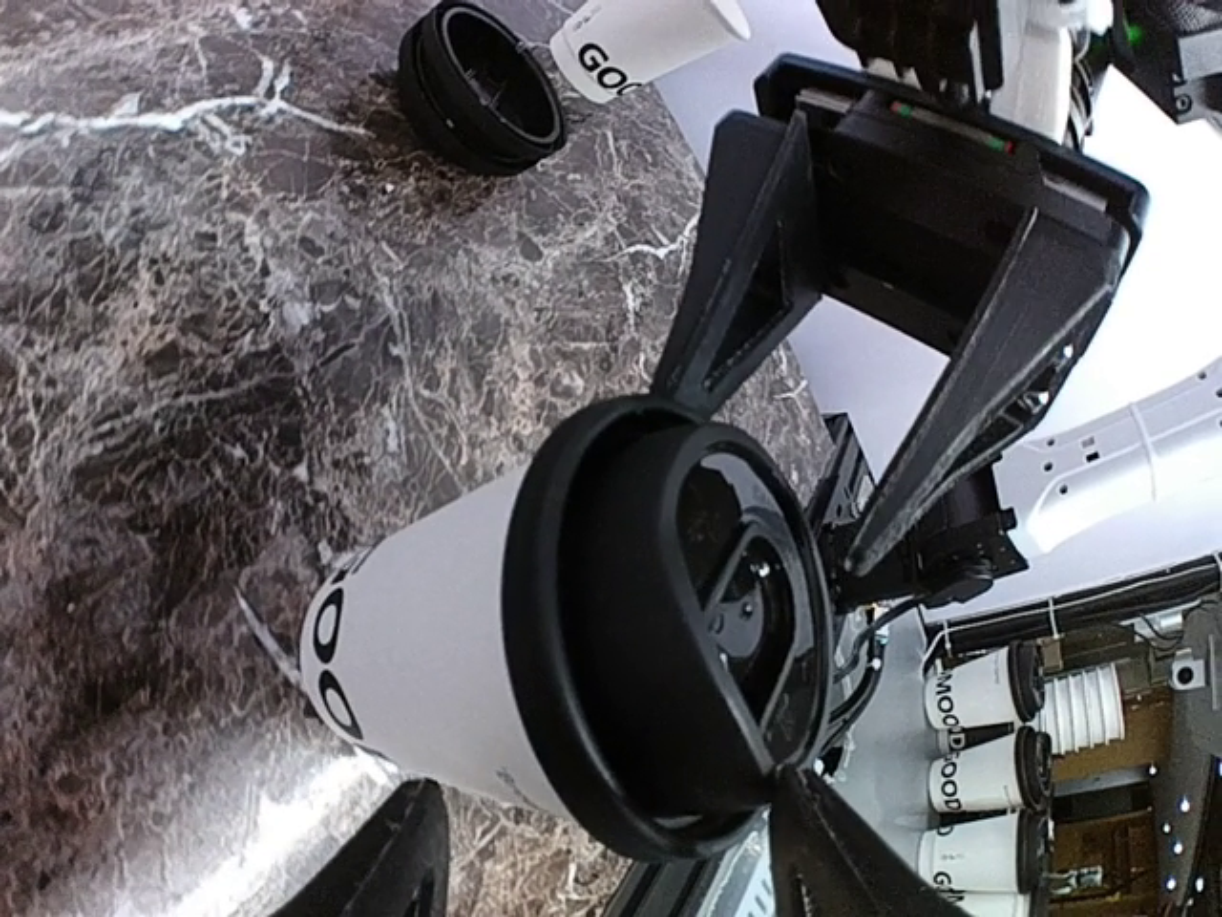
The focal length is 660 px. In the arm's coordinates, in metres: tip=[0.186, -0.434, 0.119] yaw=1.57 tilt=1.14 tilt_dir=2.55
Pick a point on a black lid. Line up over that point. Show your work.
Black lid: at (478, 96)
Where the gripper would land: (610, 808)
Offset right in the picture: about 0.001 m
Offset up in the picture: about 0.239 m
Picture right, in the arm's axes = (cos(yaw), sin(yaw)) = (cos(1.57), sin(1.57)) = (0.001, 1.000)
Picture up, in the arm's axes = (-sin(yaw), cos(yaw)) = (-1.000, 0.001)
Move = offset right * picture right + offset up * picture up = 0.001 * (0.001, 1.000) + 0.239 * (-1.000, 0.001) = (-0.239, 0.001) m
Goal = tip + move = (0.186, -0.434) + (-0.239, 0.001) = (-0.053, -0.433) m
Length of the move = sqrt((-0.239)^2 + 0.001^2) = 0.239 m
Already lined up (within 0.02 m)? 0.239 >= 0.02, so no
